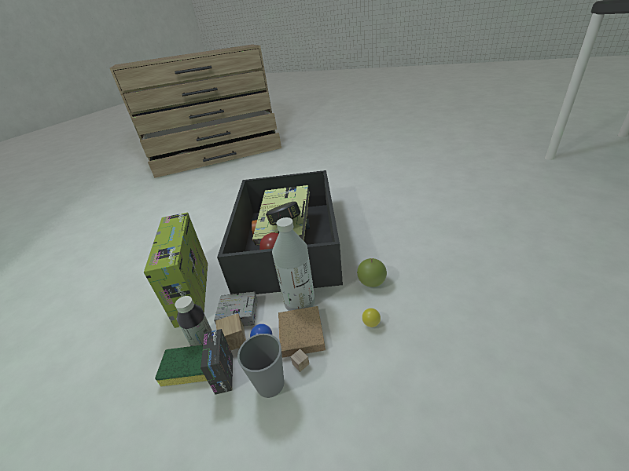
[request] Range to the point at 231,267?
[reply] Depth: 685 mm.
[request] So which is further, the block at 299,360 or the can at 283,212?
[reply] The can is the farther one.
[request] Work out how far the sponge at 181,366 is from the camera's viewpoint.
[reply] The sponge at 181,366 sits about 567 mm away.
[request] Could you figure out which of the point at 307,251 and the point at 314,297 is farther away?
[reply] Looks like the point at 314,297.
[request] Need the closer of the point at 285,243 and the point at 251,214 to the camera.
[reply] the point at 285,243
